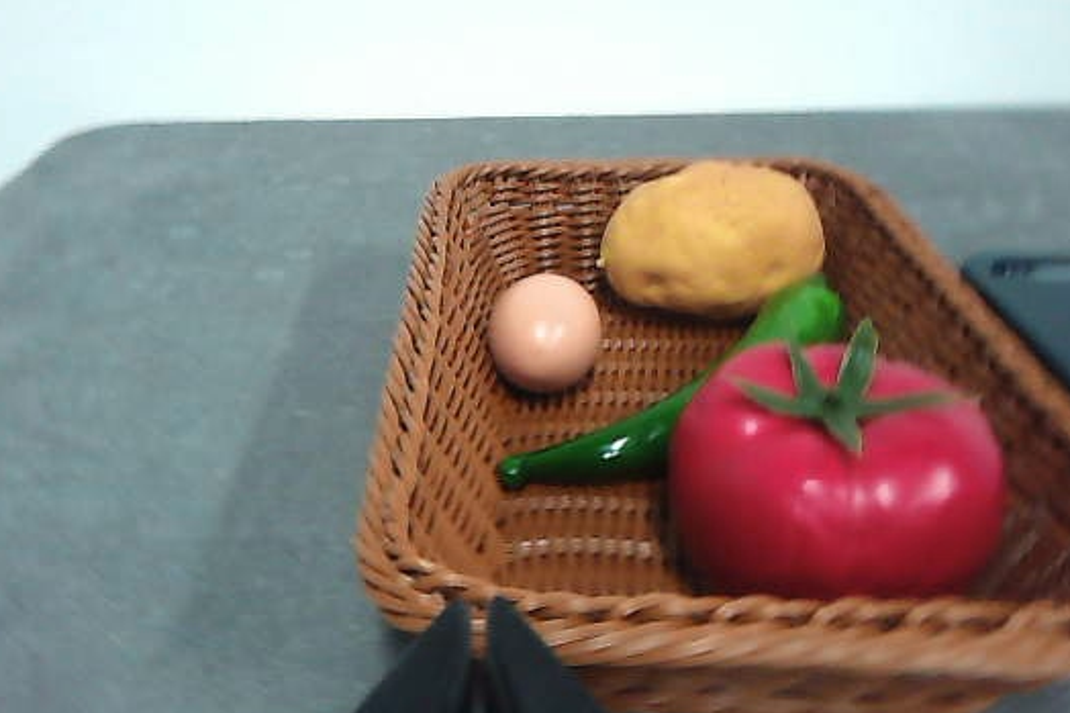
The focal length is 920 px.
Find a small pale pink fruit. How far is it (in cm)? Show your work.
Pixel: (544, 329)
Edge pixels: (544, 272), (544, 393)
Apparent size = 393 - 272 = 121 px
Real size ≈ 4.7 cm
Depth = focal length × real size / apparent size = 920 × 4.7 / 121 = 35.7 cm
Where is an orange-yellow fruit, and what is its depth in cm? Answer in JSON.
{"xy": [713, 231], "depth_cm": 37.0}
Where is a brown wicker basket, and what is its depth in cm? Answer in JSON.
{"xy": [423, 423], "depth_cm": 26.3}
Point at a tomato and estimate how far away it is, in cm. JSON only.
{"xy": [838, 477], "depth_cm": 22.2}
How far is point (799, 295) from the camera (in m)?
0.364
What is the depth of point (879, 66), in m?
0.707
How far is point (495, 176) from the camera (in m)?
0.429
